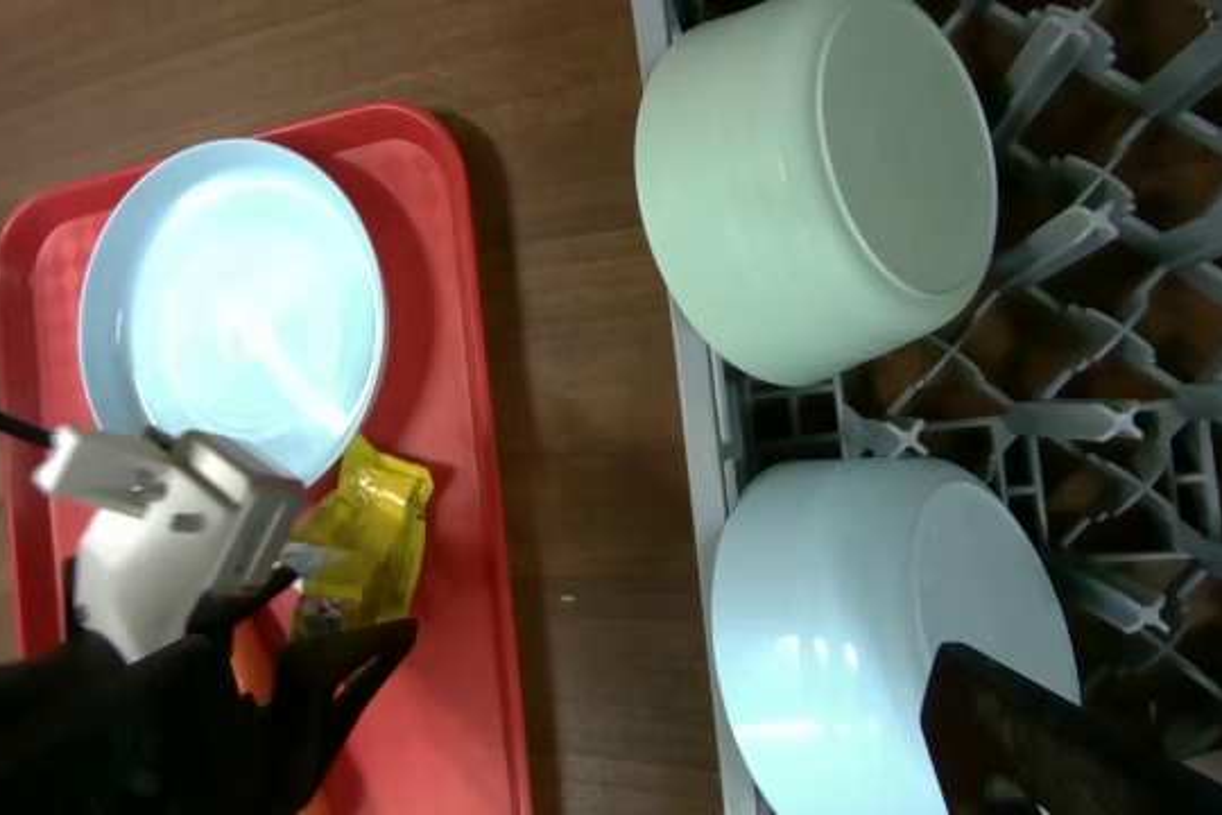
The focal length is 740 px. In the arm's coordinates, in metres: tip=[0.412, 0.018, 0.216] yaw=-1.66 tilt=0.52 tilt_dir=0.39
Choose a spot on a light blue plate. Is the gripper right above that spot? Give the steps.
Light blue plate: pixel (234, 313)
Spot straight below the gripper: (709, 501)
Gap right in the picture ≈ -0.241 m
Gap up in the picture ≈ 0.088 m
Picture right, in the arm's axes = (cos(yaw), sin(yaw)) = (cos(-1.66), sin(-1.66)) = (-0.089, -0.996)
Picture up, in the arm's axes = (-sin(yaw), cos(yaw)) = (0.996, -0.089)
Move = gap right * picture right + gap up * picture up = -0.241 * (-0.089, -0.996) + 0.088 * (0.996, -0.089) = (0.109, 0.232) m
Goal = tip + move = (0.412, 0.018) + (0.109, 0.232) = (0.521, 0.250) m
Distance to move = sqrt(0.109^2 + 0.232^2) = 0.256 m
Lined up (within 0.02 m)? 0.256 >= 0.02, so no
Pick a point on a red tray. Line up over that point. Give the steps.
Red tray: pixel (435, 759)
Spot straight below the gripper: (709, 501)
Gap right in the picture ≈ -0.127 m
Gap up in the picture ≈ -0.127 m
Picture right, in the arm's axes = (cos(yaw), sin(yaw)) = (cos(-1.66), sin(-1.66)) = (-0.089, -0.996)
Picture up, in the arm's axes = (-sin(yaw), cos(yaw)) = (0.996, -0.089)
Move = gap right * picture right + gap up * picture up = -0.127 * (-0.089, -0.996) + (-0.127) * (0.996, -0.089) = (-0.115, 0.138) m
Goal = tip + move = (0.412, 0.018) + (-0.115, 0.138) = (0.297, 0.156) m
Distance to move = sqrt((-0.115)^2 + 0.138^2) = 0.180 m
Already lined up (within 0.02 m)? 0.180 >= 0.02, so no
